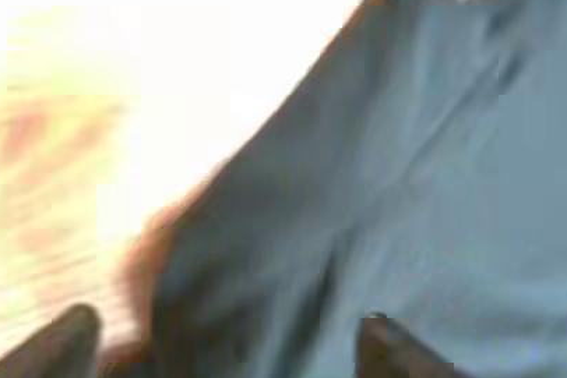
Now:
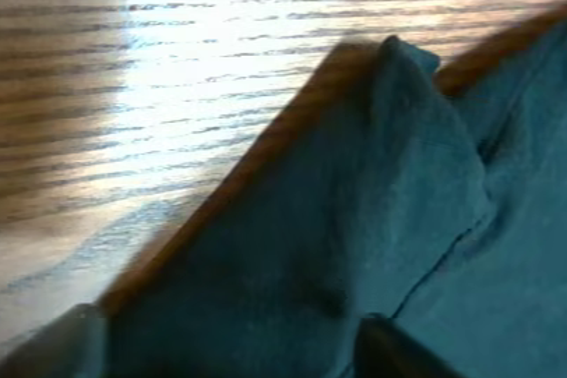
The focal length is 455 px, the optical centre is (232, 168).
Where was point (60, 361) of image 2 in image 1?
on the gripper
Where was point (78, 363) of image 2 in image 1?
on the gripper
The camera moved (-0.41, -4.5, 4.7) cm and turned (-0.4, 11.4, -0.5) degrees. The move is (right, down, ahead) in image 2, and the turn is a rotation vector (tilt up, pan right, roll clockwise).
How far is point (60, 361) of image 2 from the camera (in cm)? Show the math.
Same point in image 1: it moves with the camera, so can't triangulate
Estimated depth ≈ 7.3 cm
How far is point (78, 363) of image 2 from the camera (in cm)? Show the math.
Same point in image 1: it moves with the camera, so can't triangulate
Estimated depth ≈ 8.1 cm
